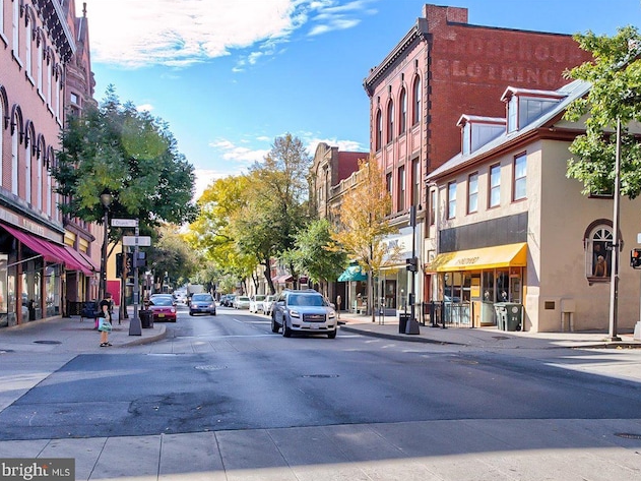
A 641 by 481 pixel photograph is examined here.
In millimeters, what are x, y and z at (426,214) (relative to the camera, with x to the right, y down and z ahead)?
(5614, -1403, 34932)

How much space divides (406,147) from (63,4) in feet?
73.2

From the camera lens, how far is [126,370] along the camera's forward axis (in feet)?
44.8

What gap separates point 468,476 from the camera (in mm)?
6235

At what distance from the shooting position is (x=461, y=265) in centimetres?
2901

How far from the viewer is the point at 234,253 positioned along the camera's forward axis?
2446 inches

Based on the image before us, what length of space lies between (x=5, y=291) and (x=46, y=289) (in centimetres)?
816

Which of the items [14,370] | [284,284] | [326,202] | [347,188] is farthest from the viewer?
[284,284]

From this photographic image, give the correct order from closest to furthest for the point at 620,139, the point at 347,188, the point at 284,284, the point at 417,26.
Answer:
the point at 620,139 < the point at 417,26 < the point at 347,188 < the point at 284,284

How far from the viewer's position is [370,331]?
86.1 ft

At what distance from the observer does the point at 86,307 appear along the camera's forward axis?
32.0m

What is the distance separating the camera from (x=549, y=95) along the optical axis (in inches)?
1093

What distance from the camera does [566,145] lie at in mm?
24771

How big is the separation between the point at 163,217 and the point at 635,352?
1846cm

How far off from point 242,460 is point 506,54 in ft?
110

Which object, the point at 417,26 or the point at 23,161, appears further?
the point at 417,26

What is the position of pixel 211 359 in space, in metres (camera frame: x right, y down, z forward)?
(-2.65, 2.90, 16.05)

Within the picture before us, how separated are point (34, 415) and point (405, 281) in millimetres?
30345

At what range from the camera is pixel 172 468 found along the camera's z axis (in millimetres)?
6456

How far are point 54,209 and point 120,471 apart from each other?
3114 centimetres

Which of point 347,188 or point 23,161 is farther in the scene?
point 347,188

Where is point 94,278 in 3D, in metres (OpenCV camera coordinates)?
(-17.82, 2.97, 51.98)

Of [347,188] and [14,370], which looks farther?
[347,188]
